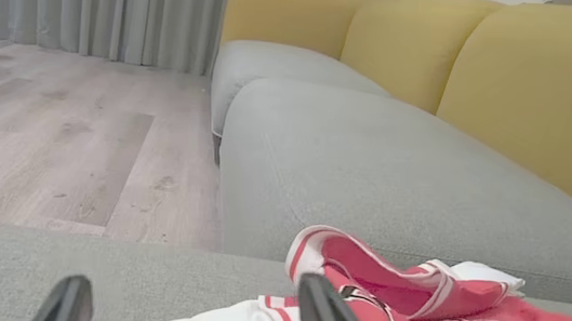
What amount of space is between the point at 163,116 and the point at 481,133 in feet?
4.46

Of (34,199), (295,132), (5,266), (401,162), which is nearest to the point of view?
(5,266)

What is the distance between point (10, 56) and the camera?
2.87m

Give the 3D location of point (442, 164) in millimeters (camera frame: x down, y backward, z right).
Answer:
(11, -881, 238)

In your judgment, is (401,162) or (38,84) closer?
(401,162)

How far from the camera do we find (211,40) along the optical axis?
3.54 m

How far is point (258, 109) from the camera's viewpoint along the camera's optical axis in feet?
4.03

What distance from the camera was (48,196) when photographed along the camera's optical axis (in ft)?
4.16

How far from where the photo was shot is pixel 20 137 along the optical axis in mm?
1636

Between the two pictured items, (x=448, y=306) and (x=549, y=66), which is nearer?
(x=448, y=306)

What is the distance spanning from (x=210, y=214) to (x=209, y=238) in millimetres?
159

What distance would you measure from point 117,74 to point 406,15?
5.462 ft

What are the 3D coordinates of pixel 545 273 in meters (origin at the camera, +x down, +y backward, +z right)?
(0.134, -0.652, 0.297)

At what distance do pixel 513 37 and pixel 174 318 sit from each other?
134.2 cm

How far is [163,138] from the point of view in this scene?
200.5cm

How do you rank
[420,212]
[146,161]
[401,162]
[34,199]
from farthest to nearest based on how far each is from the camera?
[146,161] → [34,199] → [401,162] → [420,212]

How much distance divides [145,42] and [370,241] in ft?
10.32

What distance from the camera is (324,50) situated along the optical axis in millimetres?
2779

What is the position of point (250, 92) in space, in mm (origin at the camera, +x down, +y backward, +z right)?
(-173, -1434, -96)

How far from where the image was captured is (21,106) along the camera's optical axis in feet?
6.49

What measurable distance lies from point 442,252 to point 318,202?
152mm

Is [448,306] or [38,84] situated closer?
[448,306]

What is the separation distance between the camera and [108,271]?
33.5 centimetres
